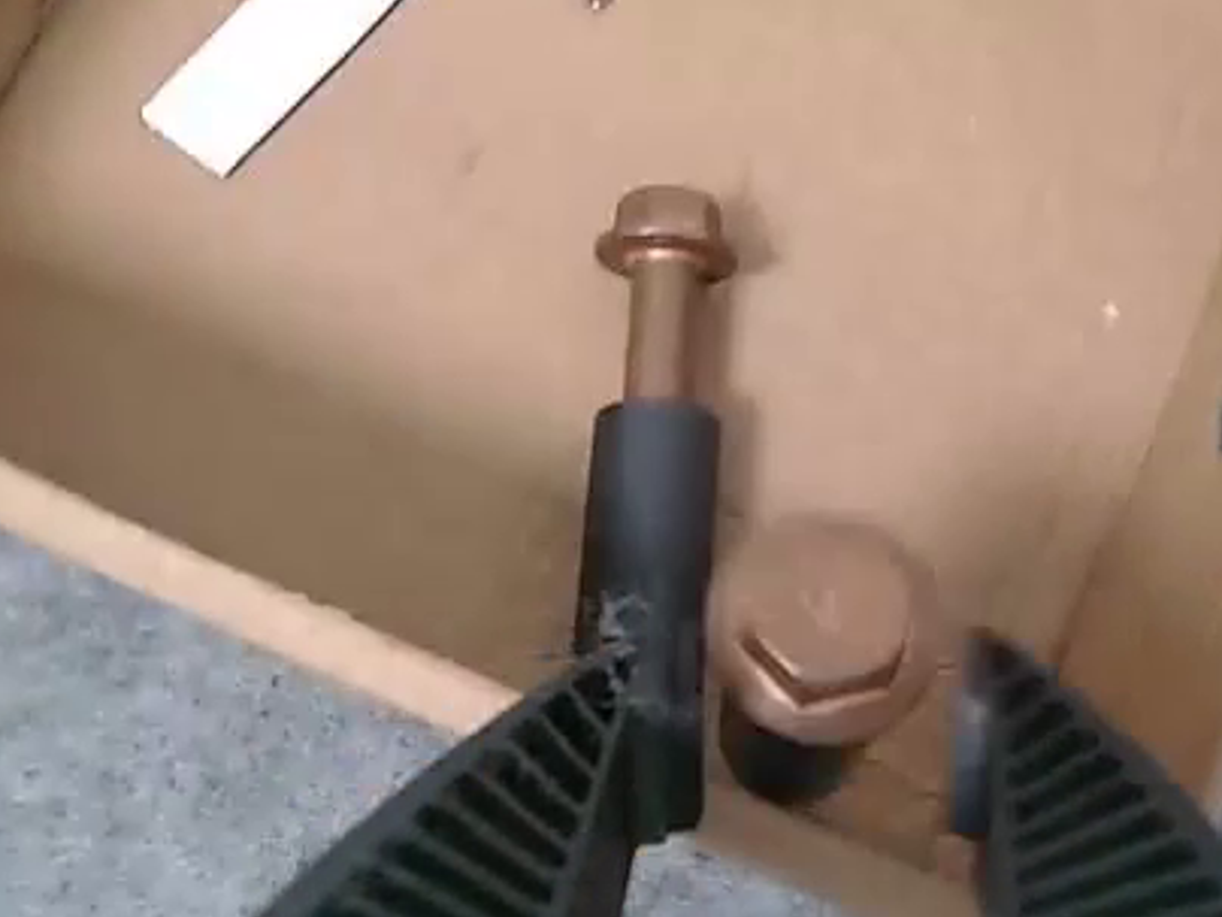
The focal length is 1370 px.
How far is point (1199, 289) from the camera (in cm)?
21.6
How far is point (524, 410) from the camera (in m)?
0.204
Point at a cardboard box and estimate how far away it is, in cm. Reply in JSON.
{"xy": [1011, 68], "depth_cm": 22.5}
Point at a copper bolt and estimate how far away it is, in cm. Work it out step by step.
Location: (666, 246)
Edge pixels: (651, 186), (692, 394)
Apparent size = sqrt((692 - 651)^2 + (394 - 186)^2) = 212 px
Actual size ≈ 3.1 cm
Depth = focal length * actual size / apparent size = 1370 * 3.1 / 212 = 20.0 cm
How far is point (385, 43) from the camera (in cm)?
21.6
